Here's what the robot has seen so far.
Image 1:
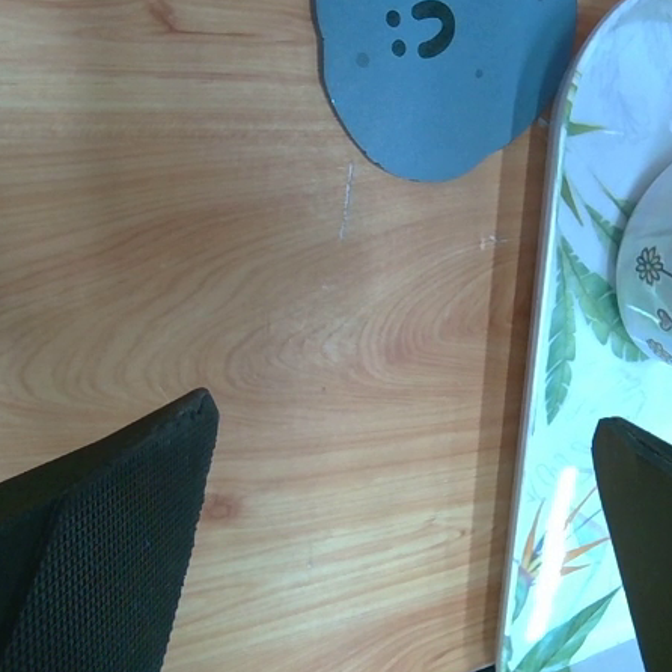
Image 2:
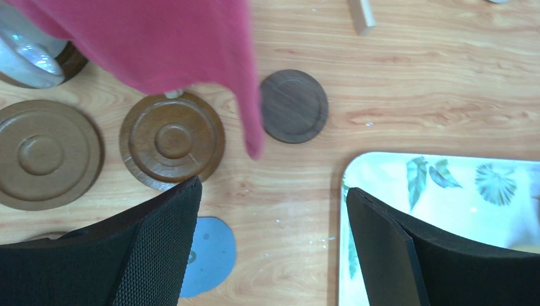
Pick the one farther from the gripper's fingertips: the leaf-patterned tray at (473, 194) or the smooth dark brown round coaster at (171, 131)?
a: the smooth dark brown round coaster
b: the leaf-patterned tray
b
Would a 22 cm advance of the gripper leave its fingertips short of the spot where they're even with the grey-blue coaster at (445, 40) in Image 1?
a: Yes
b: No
b
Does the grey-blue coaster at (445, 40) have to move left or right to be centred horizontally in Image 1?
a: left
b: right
a
